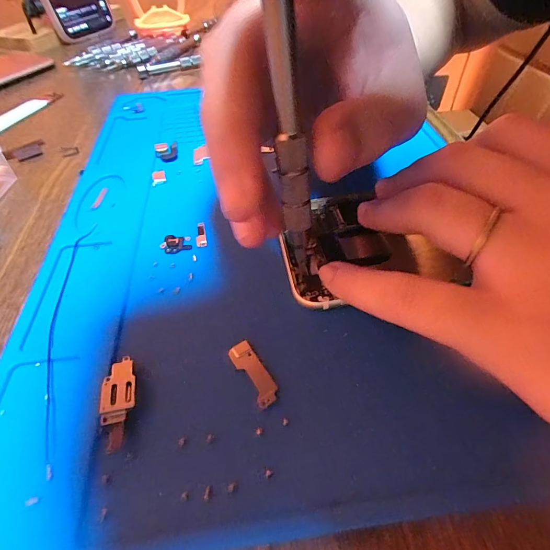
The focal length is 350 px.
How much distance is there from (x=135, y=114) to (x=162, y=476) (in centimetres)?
26.7

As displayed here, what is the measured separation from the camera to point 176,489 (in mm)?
101

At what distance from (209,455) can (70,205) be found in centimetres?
16.6

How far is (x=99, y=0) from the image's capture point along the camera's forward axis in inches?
17.71

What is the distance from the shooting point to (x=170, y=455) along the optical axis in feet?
0.352

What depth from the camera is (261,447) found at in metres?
0.108

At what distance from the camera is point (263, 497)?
0.098 metres

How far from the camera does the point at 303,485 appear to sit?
0.100m

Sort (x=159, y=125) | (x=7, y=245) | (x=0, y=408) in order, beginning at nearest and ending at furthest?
1. (x=0, y=408)
2. (x=7, y=245)
3. (x=159, y=125)

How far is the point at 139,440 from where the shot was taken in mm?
110

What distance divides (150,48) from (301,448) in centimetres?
41.9

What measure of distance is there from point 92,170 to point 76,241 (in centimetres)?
7.0

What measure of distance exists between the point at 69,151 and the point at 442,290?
254mm

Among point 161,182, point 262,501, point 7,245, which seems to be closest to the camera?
point 262,501

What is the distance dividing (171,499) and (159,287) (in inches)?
3.24

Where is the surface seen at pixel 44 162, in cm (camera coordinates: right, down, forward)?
(-15.6, -7.6, 23.7)

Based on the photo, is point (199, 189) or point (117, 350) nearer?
point (117, 350)

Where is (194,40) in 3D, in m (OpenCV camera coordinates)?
(-0.091, -0.267, 0.401)

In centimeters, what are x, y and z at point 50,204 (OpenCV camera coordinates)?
(-13.0, -4.1, 20.4)

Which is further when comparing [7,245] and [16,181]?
[16,181]

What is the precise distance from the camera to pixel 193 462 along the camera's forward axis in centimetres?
10.6

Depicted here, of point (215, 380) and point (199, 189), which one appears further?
point (199, 189)

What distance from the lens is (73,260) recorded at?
168mm
